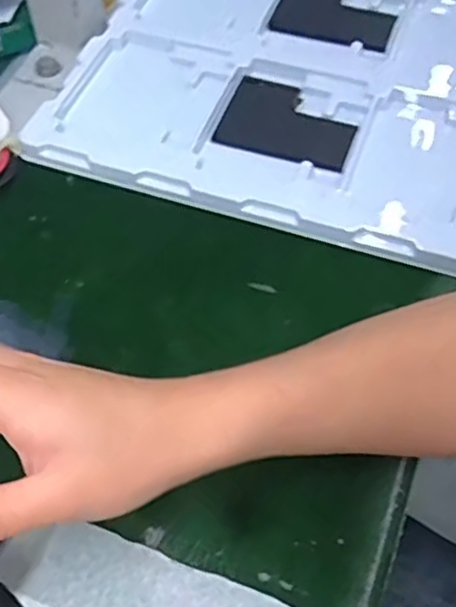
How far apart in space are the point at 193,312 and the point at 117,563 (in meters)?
0.147

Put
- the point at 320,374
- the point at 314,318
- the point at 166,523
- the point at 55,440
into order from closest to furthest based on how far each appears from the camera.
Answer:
the point at 55,440 < the point at 320,374 < the point at 166,523 < the point at 314,318

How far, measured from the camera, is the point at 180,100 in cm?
48.4

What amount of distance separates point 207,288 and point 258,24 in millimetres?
233

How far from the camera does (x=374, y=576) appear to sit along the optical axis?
1.010ft

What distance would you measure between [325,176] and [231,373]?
202 millimetres

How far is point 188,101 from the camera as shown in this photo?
48.3cm

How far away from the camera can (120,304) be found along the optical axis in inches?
15.54

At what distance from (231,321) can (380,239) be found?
0.102 m

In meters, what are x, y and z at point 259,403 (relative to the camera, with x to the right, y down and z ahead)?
(0.012, 0.040, 0.270)

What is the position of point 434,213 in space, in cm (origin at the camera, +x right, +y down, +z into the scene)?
(12.6, -5.4, 42.4)

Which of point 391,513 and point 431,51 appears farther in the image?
point 431,51

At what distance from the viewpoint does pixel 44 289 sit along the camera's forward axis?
398 mm

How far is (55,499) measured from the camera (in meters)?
0.231

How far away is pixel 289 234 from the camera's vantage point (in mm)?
420

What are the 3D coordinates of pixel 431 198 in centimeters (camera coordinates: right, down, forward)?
(12.6, -6.5, 43.2)

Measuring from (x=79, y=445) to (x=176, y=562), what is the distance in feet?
0.344

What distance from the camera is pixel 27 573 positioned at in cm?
30.5

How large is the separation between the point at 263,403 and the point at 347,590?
0.341 feet

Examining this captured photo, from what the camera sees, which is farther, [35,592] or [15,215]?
[15,215]

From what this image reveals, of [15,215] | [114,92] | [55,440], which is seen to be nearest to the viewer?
[55,440]

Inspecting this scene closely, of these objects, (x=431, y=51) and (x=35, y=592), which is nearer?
(x=35, y=592)

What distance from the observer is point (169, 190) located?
0.434m
